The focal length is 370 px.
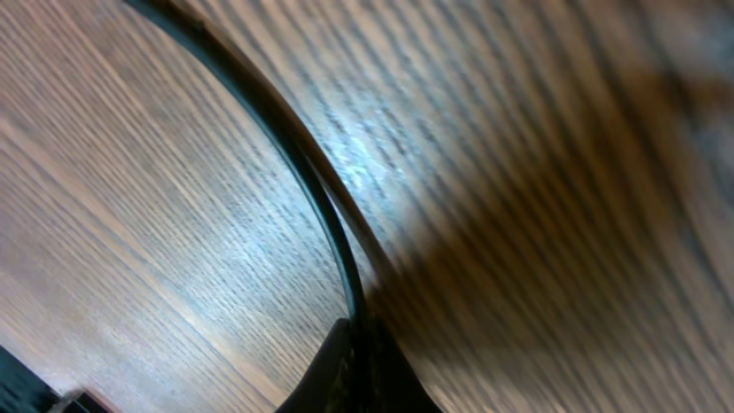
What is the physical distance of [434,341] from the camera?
90 millimetres

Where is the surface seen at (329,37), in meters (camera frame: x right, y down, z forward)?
(-0.006, -0.028, 0.061)

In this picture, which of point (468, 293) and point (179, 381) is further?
point (179, 381)

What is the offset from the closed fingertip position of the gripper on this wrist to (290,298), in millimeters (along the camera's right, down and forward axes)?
(-21, -8, 8)

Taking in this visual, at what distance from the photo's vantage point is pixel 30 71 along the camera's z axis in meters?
0.096

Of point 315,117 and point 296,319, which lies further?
point 296,319

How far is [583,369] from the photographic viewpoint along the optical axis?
0.077 metres

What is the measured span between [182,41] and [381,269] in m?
0.062

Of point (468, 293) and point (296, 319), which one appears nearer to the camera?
point (468, 293)

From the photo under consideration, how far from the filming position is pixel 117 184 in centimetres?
10.8

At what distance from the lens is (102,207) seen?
118 millimetres

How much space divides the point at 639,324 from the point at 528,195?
0.032 metres

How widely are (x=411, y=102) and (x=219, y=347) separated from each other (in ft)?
0.390

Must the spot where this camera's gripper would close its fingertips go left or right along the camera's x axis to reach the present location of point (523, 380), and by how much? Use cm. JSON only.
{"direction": "right", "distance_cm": 3.7}

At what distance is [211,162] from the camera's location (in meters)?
0.088

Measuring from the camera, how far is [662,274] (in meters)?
0.061

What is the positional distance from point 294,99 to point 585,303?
0.218 feet

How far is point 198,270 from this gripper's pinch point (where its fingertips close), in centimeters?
5.7

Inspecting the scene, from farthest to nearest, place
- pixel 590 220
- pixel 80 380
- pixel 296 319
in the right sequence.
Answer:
pixel 80 380
pixel 296 319
pixel 590 220

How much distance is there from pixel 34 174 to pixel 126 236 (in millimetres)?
39

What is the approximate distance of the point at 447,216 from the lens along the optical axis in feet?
0.232

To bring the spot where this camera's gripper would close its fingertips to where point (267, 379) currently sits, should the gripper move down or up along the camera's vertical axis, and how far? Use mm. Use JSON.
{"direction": "down", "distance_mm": 29}

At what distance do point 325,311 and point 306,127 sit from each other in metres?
0.052

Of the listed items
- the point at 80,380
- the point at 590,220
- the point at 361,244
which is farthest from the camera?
the point at 80,380

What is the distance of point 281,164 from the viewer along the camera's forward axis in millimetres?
80

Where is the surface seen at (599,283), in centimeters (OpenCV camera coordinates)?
(4.1, 1.4, 6.6)

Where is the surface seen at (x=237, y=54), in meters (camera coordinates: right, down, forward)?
(-0.025, -0.029, 0.070)
